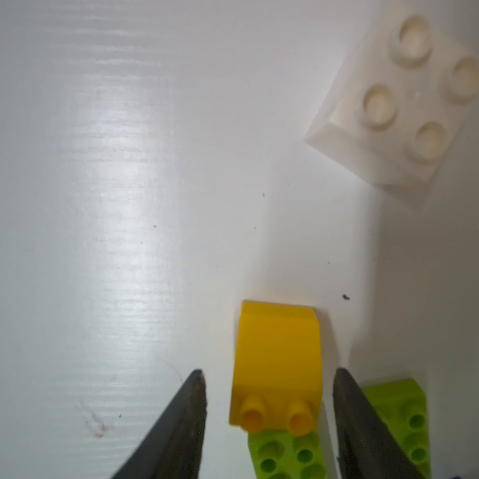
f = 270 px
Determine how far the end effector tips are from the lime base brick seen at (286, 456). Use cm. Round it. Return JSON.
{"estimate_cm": 4}
